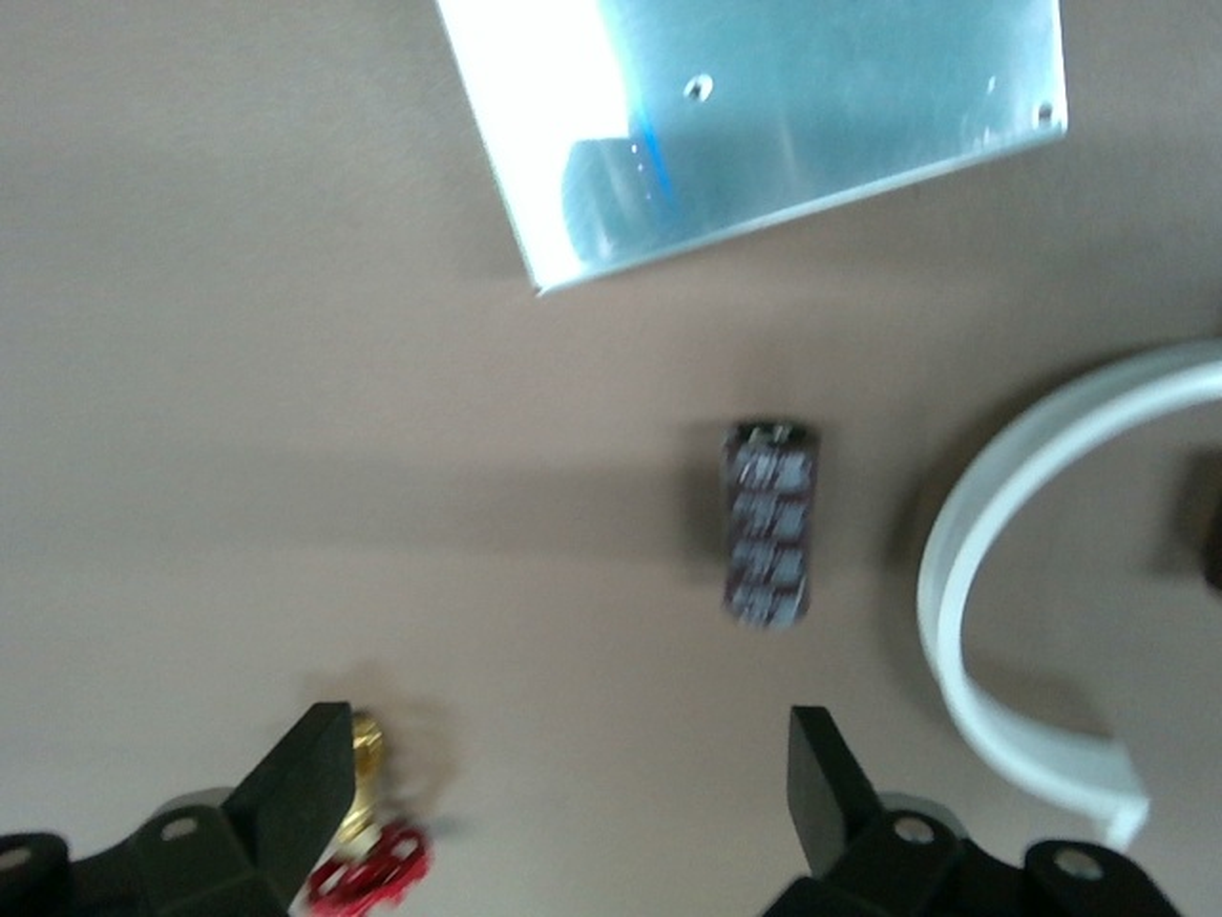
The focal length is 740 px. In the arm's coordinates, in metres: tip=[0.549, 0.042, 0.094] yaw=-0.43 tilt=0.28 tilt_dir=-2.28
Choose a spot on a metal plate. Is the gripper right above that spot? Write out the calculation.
Metal plate: at (655, 128)
Where the gripper would land: (611, 539)
Gap right in the picture ≈ 0.017 m
Gap up in the picture ≈ 0.129 m
Picture right, in the arm's axes = (cos(yaw), sin(yaw)) = (cos(-0.43), sin(-0.43)) = (0.909, -0.417)
Picture up, in the arm's axes = (-sin(yaw), cos(yaw)) = (0.417, 0.909)
Move = gap right * picture right + gap up * picture up = 0.017 * (0.909, -0.417) + 0.129 * (0.417, 0.909) = (0.069, 0.110) m
New position = tip + move = (0.549, 0.042) + (0.069, 0.110) = (0.618, 0.152) m
Length of the move = sqrt(0.069^2 + 0.110^2) = 0.130 m
Lined up (within 0.02 m)? 0.130 >= 0.02, so no
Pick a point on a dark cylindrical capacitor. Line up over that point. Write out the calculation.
Dark cylindrical capacitor: at (770, 457)
Where the gripper would land: (611, 539)
Gap right in the picture ≈ 0.050 m
Gap up in the picture ≈ 0.042 m
Picture right, in the arm's axes = (cos(yaw), sin(yaw)) = (cos(-0.43), sin(-0.43)) = (0.909, -0.417)
Picture up, in the arm's axes = (-sin(yaw), cos(yaw)) = (0.417, 0.909)
Move = gap right * picture right + gap up * picture up = 0.050 * (0.909, -0.417) + 0.042 * (0.417, 0.909) = (0.063, 0.017) m
New position = tip + move = (0.549, 0.042) + (0.063, 0.017) = (0.612, 0.059) m
Length of the move = sqrt(0.063^2 + 0.017^2) = 0.065 m
Lined up before the move (within 0.02 m)? 0.065 >= 0.02, so no
